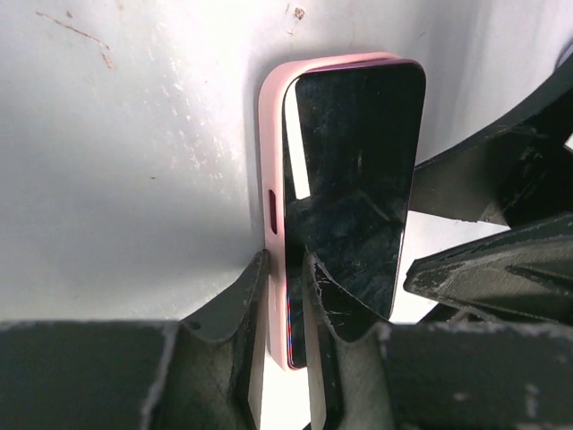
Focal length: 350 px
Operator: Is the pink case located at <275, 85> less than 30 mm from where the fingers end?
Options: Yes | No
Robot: No
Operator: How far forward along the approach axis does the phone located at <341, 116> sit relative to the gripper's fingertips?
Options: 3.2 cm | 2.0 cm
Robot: 3.2 cm
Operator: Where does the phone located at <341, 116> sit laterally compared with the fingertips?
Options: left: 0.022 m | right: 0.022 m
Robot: right: 0.022 m
